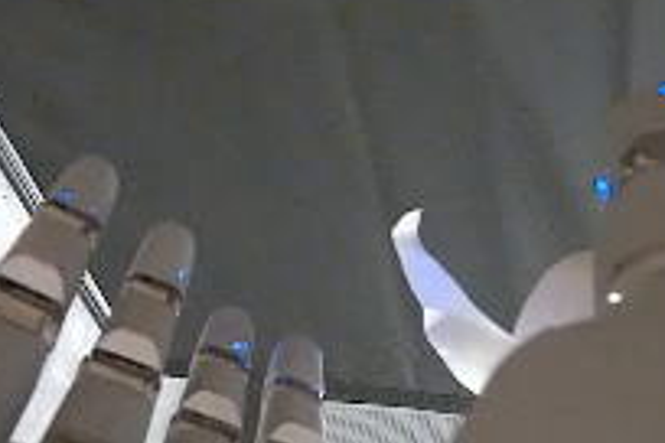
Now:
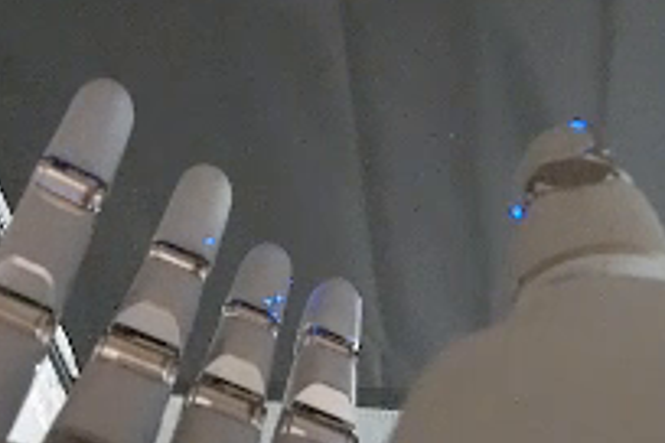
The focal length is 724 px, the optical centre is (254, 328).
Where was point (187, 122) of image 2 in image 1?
[211, 159]
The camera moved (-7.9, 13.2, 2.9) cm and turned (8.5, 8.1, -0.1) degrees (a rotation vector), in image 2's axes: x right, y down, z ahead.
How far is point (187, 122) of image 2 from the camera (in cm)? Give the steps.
Same point in image 1: (211, 159)
Lens distortion: small, but non-square pixels can throw off triangulation
Depth by eye ≈ 67.8 cm
